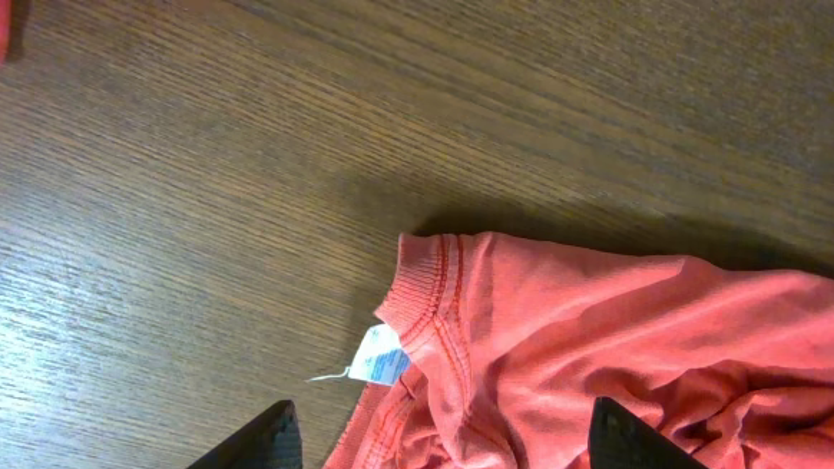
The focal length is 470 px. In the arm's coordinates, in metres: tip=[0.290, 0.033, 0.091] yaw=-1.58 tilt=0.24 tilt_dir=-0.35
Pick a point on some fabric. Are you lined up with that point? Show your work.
Fabric: pixel (751, 359)
Spot straight below the gripper: (429, 304)
Offset right in the picture ≈ 0.138 m
Offset up in the picture ≈ -0.031 m
Picture right, in the arm's axes = (cos(yaw), sin(yaw)) = (cos(-1.58), sin(-1.58)) = (-0.009, -1.000)
Picture up, in the arm's axes = (-sin(yaw), cos(yaw)) = (1.000, -0.009)
Move = offset right × picture right + offset up × picture up = 0.138 × (-0.009, -1.000) + (-0.031) × (1.000, -0.009) = (-0.032, -0.138) m
Goal = tip + move = (0.290, 0.033) + (-0.032, -0.138) = (0.258, -0.105) m
Length of the move = √((-0.032)² + (-0.138)²) = 0.142 m
Lined up (within 0.02 m)? 0.142 ≥ 0.02, so no
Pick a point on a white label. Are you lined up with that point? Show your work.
White label: pixel (379, 366)
Spot straight below the gripper: (429, 304)
Offset right in the picture ≈ -0.021 m
Offset up in the picture ≈ -0.037 m
Picture right, in the arm's axes = (cos(yaw), sin(yaw)) = (cos(-1.58), sin(-1.58)) = (-0.009, -1.000)
Picture up, in the arm's axes = (-sin(yaw), cos(yaw)) = (1.000, -0.009)
Move = offset right × picture right + offset up × picture up = -0.021 × (-0.009, -1.000) + (-0.037) × (1.000, -0.009) = (-0.037, 0.021) m
Goal = tip + move = (0.290, 0.033) + (-0.037, 0.021) = (0.253, 0.054) m
Length of the move = √((-0.037)² + 0.021²) = 0.043 m
Lined up (within 0.02 m)? 0.043 ≥ 0.02, so no
